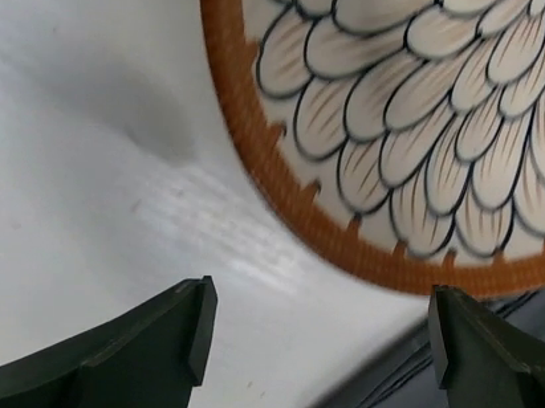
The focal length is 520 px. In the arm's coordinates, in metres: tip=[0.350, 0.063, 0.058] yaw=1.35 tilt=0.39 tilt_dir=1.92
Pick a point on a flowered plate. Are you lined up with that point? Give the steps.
Flowered plate: at (476, 102)
Spot straight below the gripper: (282, 211)
Gap right in the image: about 0.065 m
Gap up in the image: about 0.034 m
Image right, in the arm's axes = (cos(yaw), sin(yaw)) = (cos(1.35), sin(1.35)) = (0.219, 0.976)
Image up, in the arm's axes = (-sin(yaw), cos(yaw)) = (-0.976, 0.219)
Move = gap right * image right + gap up * image up = 0.065 * (0.219, 0.976) + 0.034 * (-0.976, 0.219) = (-0.019, 0.071) m
New position = tip + move = (0.350, 0.063) + (-0.019, 0.071) = (0.331, 0.134) m
Distance to move = sqrt((-0.019)^2 + 0.071^2) = 0.073 m
Lined up (within 0.02 m)? 0.073 >= 0.02, so no
